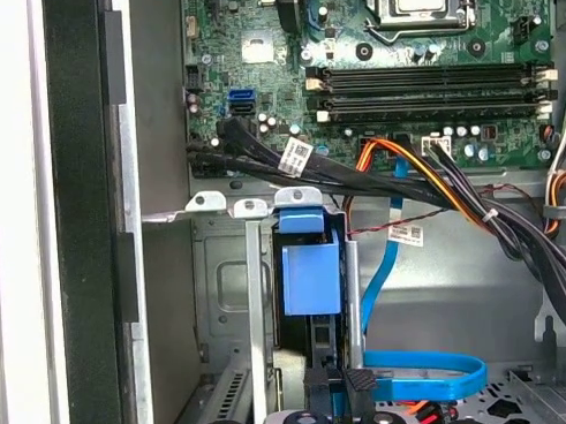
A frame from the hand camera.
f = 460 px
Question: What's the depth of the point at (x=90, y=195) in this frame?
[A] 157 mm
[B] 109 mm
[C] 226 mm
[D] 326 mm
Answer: A

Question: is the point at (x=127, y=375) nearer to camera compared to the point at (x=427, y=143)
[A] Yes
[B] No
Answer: A

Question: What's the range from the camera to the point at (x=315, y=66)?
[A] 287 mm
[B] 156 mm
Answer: A

